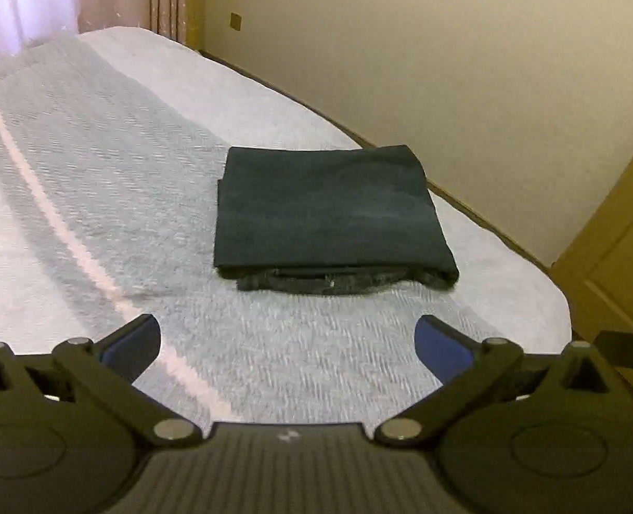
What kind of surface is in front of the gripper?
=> A bed with a striped cover
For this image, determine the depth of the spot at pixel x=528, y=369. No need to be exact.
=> Approximately 8 centimetres
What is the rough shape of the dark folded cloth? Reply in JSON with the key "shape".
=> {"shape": "rectangular"}
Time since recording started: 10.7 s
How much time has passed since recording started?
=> 10.7 s
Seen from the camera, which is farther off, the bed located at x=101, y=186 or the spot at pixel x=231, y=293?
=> The bed located at x=101, y=186
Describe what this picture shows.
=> A robot gripper faces a dark folded cloth lying on a bed with a grey, white and pink cover, beside a plain pale wall.
